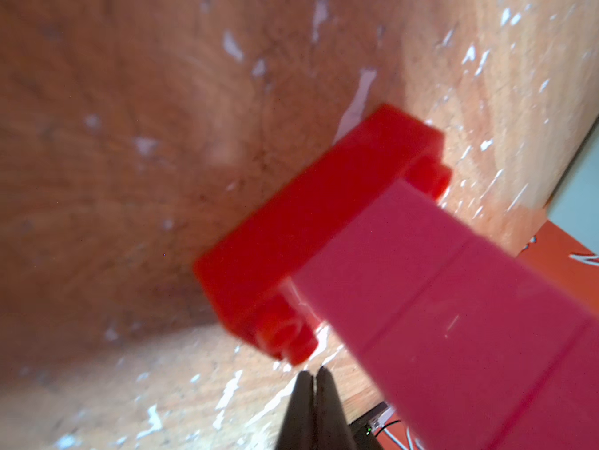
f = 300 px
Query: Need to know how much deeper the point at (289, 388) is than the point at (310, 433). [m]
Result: About 0.083 metres
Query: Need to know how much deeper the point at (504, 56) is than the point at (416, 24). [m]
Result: About 0.034 metres
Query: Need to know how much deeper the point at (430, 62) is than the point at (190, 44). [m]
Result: About 0.035 metres
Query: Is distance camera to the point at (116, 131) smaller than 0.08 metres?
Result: Yes
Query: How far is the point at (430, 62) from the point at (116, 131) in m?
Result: About 0.076 metres
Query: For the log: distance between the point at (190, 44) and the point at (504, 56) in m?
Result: About 0.110 metres
